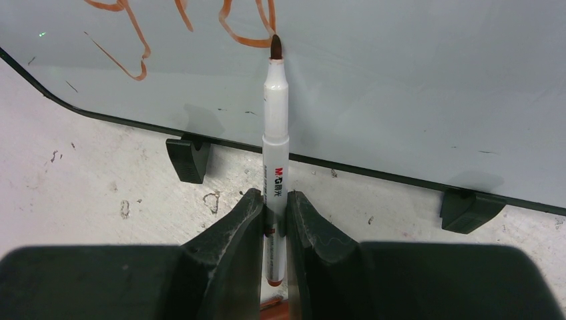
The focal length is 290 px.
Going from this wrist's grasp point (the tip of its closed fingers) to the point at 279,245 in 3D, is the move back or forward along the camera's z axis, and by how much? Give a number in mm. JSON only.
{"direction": "back", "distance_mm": 19}

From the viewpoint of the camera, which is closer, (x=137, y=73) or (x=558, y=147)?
(x=558, y=147)

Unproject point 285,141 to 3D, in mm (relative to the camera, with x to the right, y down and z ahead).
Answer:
(2, -7, 105)

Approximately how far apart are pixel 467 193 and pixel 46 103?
25.5 cm

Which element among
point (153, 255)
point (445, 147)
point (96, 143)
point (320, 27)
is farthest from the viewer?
point (96, 143)

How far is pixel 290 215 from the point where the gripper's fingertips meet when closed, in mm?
38

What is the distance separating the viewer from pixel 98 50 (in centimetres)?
11.1

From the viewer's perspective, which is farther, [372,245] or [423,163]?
[423,163]

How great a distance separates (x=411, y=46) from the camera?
77 millimetres

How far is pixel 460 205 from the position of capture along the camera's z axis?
0.133m

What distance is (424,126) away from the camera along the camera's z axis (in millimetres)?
102

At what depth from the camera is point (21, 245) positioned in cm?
19.6

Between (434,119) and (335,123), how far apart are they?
0.035 meters

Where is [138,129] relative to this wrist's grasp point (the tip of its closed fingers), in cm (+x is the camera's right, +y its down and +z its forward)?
(-8.7, -3.7, 3.3)

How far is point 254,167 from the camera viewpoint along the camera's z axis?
17.1 cm

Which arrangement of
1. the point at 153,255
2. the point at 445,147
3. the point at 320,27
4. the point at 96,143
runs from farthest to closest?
the point at 96,143 → the point at 445,147 → the point at 320,27 → the point at 153,255

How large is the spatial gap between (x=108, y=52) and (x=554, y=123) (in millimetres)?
154

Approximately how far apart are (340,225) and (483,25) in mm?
120

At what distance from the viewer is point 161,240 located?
0.181 meters

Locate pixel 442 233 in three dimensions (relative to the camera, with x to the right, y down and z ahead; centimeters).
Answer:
(8.8, 4.0, 15.6)

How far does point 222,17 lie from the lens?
0.276 ft

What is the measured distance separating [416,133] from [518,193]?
6.0cm

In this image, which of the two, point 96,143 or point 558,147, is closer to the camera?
point 558,147

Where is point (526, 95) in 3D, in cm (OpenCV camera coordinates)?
(7.0, -1.8, 8.1)

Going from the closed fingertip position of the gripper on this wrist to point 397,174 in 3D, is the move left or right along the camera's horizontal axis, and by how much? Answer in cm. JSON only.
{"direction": "right", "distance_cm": 5.7}

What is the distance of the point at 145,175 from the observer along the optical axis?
0.182 m

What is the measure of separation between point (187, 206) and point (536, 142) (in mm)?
169
